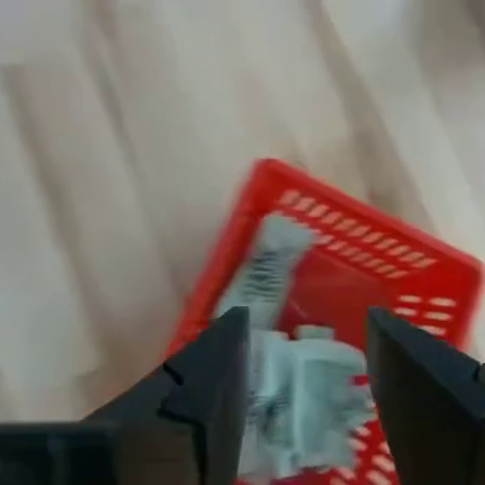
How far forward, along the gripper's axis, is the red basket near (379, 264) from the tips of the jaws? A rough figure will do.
About 5 inches along the axis.

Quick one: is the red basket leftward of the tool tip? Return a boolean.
False

